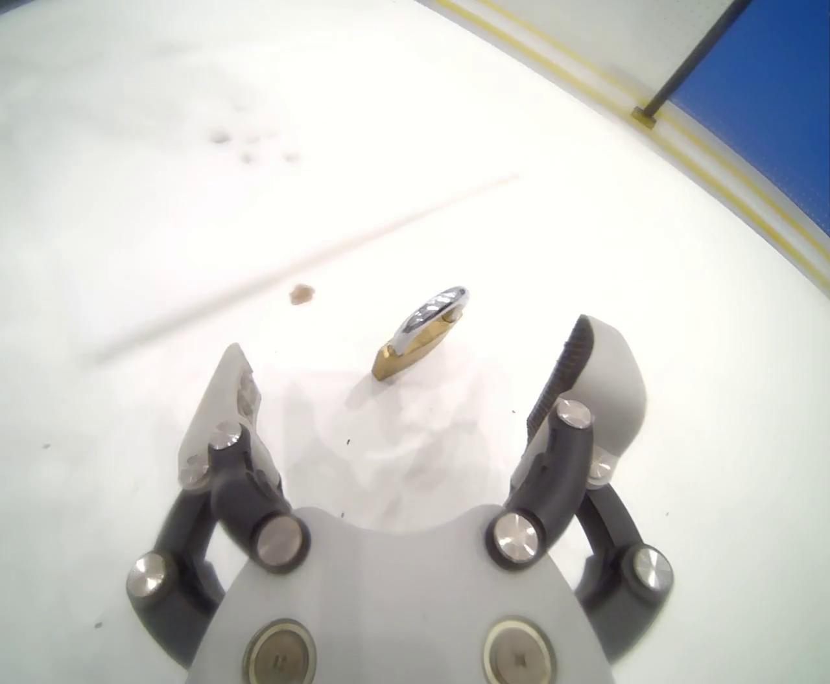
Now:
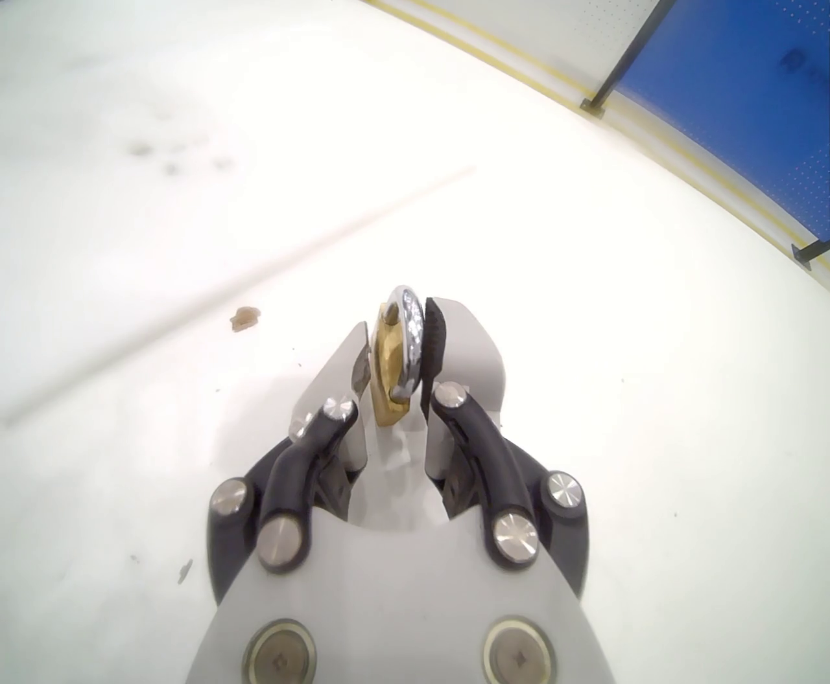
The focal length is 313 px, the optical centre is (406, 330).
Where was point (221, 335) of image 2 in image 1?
[281, 306]
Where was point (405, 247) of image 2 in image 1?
[447, 245]
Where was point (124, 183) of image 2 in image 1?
[204, 166]
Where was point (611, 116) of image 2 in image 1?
[662, 127]
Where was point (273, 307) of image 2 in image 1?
[328, 287]
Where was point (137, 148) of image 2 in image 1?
[215, 135]
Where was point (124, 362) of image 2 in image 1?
[199, 322]
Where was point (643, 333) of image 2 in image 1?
[667, 347]
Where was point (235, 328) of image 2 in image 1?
[293, 301]
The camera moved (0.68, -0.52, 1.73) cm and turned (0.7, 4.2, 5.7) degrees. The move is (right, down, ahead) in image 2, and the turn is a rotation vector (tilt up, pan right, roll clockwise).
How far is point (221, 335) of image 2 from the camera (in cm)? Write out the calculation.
In image 1: (281, 306)
Lens distortion: small
Corrected for the turn = (281, 306) rotated by (-0.7, -4.2, -5.7) degrees = (252, 323)
Shift in x = 252 - 221 = 31 px
Pixels from centre = 252 - 406 = -154 px
Depth = (focal length * move right - pixels from centre * move ahead) / shift = (313 * 0.68 - (-154) * 1.73) / 31 = (212.84 - (-266.42)) / 31 = 479.26 / 31 = 15.5 cm
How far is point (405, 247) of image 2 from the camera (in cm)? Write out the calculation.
In image 1: (447, 245)
Lens distortion: small
Corrected for the turn = (447, 245) rotated by (-0.7, -4.2, -5.7) degrees = (415, 247)
Shift in x = 415 - 405 = 10 px
Pixels from centre = 415 - 406 = 9 px
Depth = (focal length * move right - pixels from centre * move ahead) / shift = (313 * 0.68 - 9 * 1.73) / 10 = (212.84 - 15.57) / 10 = 197.27 / 10 = 19.7 cm
